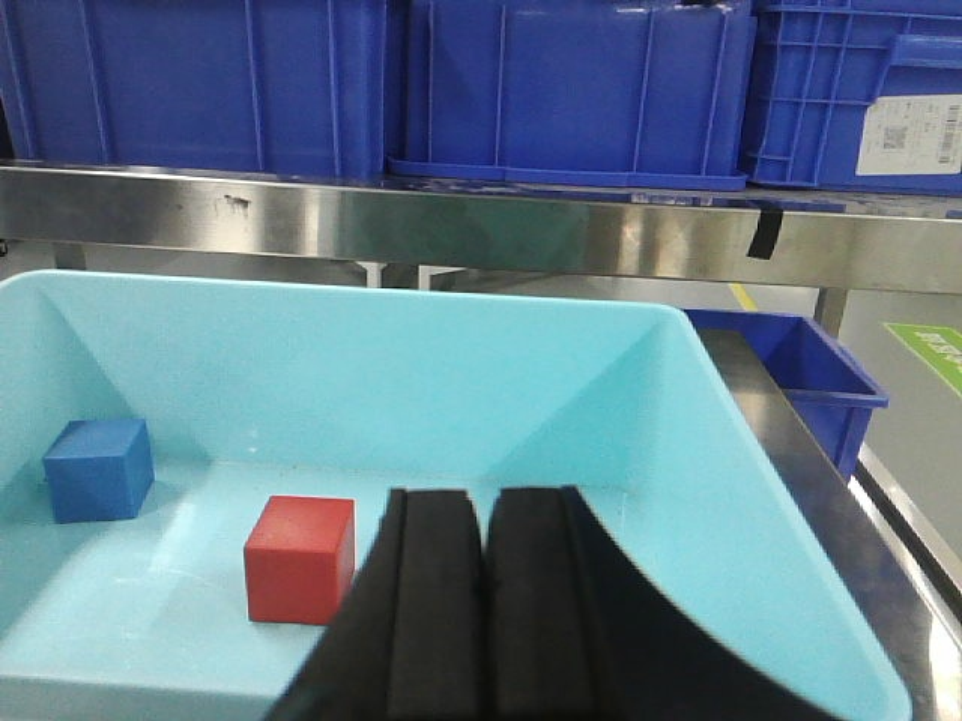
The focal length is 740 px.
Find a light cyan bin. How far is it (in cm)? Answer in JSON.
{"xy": [450, 322], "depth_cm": 35.8}
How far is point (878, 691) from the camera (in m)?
0.155
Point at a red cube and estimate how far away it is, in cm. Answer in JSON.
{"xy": [301, 559], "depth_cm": 27.3}
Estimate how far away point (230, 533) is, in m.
0.336
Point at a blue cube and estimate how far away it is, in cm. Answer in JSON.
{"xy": [98, 467], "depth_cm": 32.7}
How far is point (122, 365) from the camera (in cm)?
37.1
